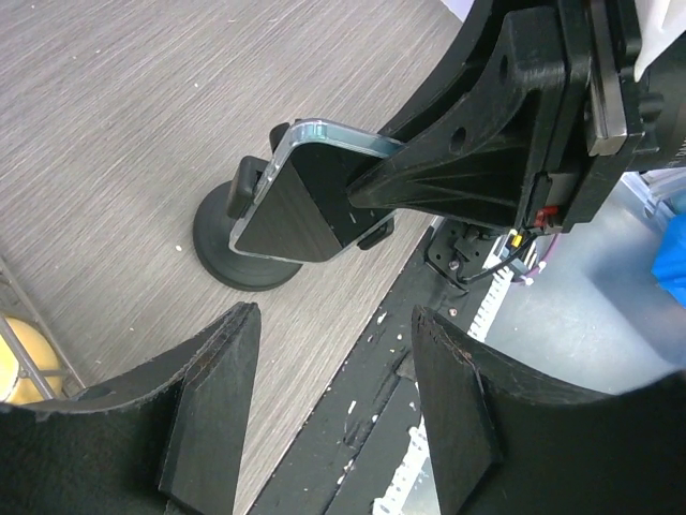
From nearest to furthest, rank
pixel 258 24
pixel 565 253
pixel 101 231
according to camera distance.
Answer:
pixel 101 231, pixel 258 24, pixel 565 253

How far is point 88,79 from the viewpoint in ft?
1.270

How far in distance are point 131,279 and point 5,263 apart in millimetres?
91

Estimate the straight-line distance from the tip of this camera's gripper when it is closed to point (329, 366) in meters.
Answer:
0.276

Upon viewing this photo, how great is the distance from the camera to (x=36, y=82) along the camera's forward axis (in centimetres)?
37.0

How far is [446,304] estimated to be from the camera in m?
0.479

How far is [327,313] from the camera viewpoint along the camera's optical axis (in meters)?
0.423

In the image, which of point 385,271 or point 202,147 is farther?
point 385,271

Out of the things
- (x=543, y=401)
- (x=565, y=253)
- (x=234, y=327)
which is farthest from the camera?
(x=565, y=253)

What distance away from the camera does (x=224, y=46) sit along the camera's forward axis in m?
0.450

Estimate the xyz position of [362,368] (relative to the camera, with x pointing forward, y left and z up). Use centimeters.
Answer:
(42.4, -1.9, -10.9)

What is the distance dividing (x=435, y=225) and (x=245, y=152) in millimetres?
232

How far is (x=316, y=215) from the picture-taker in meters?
0.227

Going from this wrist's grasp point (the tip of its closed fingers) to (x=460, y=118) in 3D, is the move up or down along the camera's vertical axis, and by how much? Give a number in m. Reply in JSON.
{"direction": "up", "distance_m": 0.066}

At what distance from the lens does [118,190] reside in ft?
1.229

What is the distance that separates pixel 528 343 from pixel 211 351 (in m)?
0.496

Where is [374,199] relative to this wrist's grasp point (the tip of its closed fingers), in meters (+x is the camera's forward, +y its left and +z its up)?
(0.051, -0.018, 0.047)

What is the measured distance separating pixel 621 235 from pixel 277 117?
0.535m

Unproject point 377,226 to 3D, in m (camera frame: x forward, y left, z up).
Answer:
(0.241, -0.019, 0.019)

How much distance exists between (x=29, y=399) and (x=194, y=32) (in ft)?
1.274

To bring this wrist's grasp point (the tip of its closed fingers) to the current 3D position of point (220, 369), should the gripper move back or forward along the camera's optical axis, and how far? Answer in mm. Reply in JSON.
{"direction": "back", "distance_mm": 51}

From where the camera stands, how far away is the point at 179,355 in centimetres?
9.4

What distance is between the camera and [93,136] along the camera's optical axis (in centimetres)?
37.7

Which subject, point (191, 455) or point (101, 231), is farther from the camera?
point (101, 231)

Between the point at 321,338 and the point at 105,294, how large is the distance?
0.640 feet

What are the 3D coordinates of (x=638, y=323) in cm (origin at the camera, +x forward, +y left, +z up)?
(59.8, -42.3, -9.2)

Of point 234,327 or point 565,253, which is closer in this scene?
point 234,327
